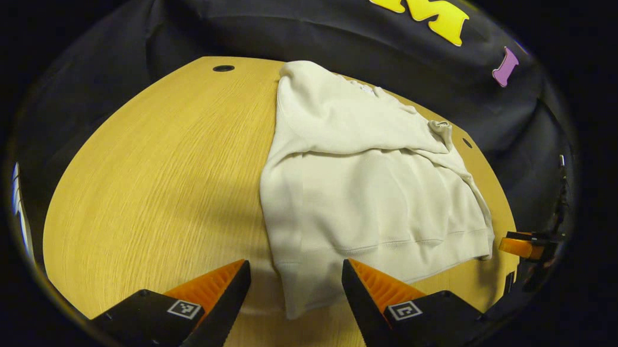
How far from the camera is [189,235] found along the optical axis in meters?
0.13

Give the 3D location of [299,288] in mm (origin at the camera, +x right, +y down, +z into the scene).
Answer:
(-6, 101, 123)

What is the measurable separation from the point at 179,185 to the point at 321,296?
0.17 metres

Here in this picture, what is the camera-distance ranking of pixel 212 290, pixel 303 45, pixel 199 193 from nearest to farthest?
pixel 212 290, pixel 199 193, pixel 303 45

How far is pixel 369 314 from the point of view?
7.0 centimetres

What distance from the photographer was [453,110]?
53.5cm

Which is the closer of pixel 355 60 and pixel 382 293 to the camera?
pixel 382 293

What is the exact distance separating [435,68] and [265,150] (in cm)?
63.3

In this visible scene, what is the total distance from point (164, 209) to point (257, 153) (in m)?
0.12

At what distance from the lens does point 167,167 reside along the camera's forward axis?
16.1 centimetres

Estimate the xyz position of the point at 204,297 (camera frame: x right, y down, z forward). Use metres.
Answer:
(-0.056, 0.074, 0.069)

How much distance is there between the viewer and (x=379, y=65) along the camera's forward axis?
1.487ft

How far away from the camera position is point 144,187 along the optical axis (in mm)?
139

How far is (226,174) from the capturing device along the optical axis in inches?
6.96

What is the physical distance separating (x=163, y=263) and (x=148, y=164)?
12.4 centimetres

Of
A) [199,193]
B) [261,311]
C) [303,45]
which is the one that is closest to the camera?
[261,311]

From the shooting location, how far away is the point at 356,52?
425mm

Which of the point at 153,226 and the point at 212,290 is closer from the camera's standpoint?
the point at 212,290

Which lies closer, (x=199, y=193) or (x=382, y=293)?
(x=382, y=293)

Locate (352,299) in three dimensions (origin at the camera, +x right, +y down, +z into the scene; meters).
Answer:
(0.030, 0.094, 0.098)

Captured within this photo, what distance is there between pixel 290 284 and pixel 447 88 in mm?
757

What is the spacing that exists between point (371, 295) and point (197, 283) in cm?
10.3

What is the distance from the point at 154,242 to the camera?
0.11m
